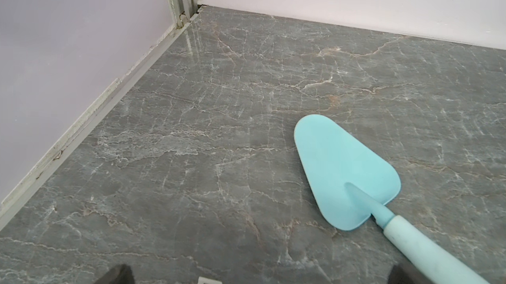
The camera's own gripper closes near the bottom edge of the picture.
Query: Sideways distance, fingertips to the light-blue trowel (m)? Number only. Positive means right.
Result: +0.08
